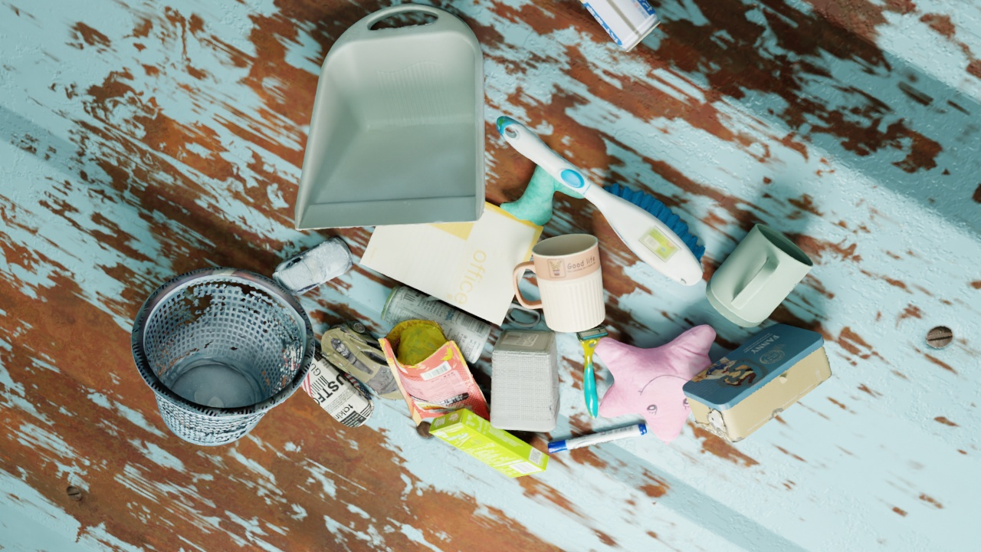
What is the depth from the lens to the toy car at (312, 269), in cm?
99.8
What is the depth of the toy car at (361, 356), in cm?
103.3
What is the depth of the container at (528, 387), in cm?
96.3
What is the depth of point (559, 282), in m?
0.865
